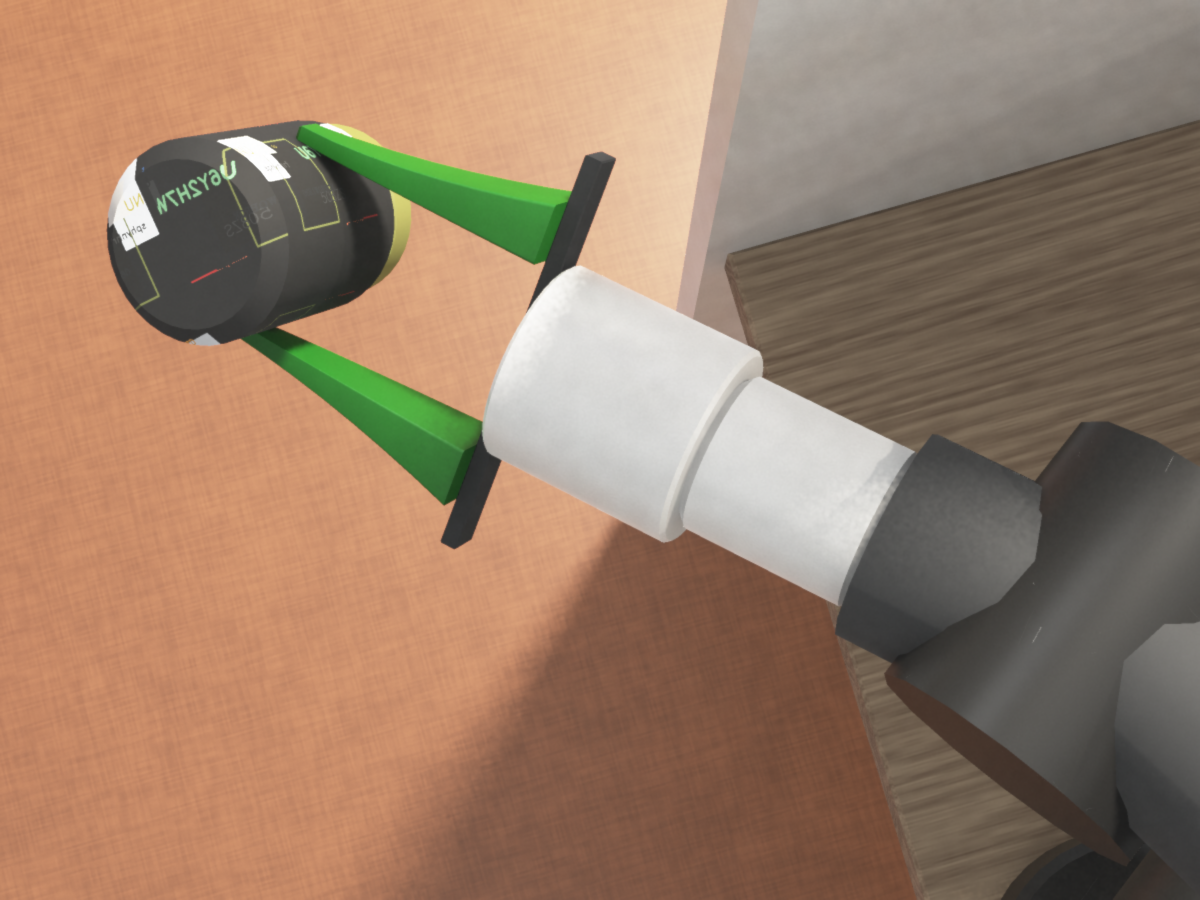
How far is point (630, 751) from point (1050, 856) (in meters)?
0.839

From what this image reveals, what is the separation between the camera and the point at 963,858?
893 millimetres

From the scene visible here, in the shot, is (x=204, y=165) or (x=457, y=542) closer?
(x=204, y=165)

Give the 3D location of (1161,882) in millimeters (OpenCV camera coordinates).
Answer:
(196, 151, 766)

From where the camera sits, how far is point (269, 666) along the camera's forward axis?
5.589 ft

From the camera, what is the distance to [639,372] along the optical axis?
64.4 centimetres

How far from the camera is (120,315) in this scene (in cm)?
174.3

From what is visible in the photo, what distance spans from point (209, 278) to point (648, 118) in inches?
44.67

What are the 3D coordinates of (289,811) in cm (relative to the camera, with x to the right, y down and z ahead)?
(-23.9, 27.8, 168.8)

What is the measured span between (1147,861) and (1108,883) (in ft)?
0.253

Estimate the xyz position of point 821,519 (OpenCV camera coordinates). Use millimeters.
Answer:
(64, 20, 634)

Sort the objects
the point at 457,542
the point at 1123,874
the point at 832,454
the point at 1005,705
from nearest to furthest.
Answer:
1. the point at 1005,705
2. the point at 832,454
3. the point at 457,542
4. the point at 1123,874

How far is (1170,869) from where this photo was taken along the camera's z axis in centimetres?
76.7

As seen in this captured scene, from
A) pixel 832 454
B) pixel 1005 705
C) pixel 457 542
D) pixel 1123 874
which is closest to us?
pixel 1005 705

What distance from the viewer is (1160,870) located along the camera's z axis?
77.1 cm

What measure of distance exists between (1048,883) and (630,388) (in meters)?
0.330

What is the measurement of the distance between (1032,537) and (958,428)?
30.4 centimetres

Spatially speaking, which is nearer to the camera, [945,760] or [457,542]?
[457,542]

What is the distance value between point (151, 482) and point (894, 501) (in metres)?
1.185

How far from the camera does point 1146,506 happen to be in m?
0.604

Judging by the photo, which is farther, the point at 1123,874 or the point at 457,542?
the point at 1123,874

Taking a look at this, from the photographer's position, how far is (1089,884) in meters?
0.857

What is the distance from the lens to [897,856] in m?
1.683
